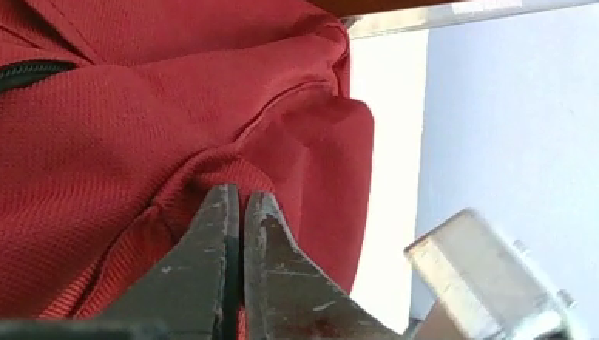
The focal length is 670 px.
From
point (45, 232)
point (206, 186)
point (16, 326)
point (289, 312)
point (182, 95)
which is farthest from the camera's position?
point (182, 95)

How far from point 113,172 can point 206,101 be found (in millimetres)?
43

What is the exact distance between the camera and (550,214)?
0.796m

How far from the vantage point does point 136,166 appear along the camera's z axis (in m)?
0.157

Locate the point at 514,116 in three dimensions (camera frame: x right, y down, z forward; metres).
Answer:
(0.242, -0.062, 0.777)

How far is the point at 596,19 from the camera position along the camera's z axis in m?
0.705

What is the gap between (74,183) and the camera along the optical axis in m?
0.151

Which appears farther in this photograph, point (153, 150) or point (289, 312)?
point (153, 150)

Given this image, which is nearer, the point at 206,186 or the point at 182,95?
the point at 206,186

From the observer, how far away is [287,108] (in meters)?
0.219

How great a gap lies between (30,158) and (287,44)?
0.111 meters

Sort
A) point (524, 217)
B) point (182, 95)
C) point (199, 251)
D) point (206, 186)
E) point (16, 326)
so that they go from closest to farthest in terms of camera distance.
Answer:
point (16, 326)
point (199, 251)
point (206, 186)
point (182, 95)
point (524, 217)

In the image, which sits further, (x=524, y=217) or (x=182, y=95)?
(x=524, y=217)

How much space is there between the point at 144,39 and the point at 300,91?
0.181 ft

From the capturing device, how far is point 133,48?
0.202m

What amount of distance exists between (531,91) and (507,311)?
0.634 metres

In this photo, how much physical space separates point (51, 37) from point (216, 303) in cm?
12.5

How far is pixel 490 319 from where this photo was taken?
173 millimetres

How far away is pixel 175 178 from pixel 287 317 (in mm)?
87

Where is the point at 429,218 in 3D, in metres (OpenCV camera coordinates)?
(0.162, 0.060, 0.868)

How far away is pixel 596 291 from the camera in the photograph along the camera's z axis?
80.0 cm

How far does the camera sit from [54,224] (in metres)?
0.144

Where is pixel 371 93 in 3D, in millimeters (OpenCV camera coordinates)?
(63, -70, 607)
